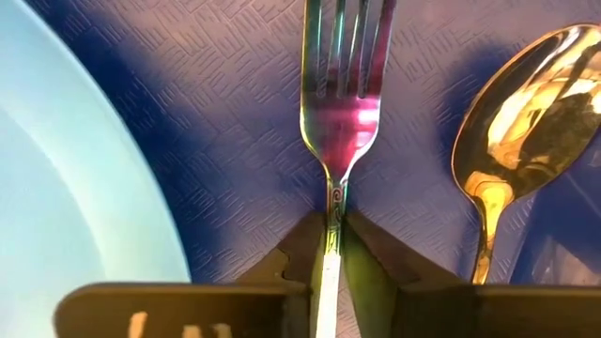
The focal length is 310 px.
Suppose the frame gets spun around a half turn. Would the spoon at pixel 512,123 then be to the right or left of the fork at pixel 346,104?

left

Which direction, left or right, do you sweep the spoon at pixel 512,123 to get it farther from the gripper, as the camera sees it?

right

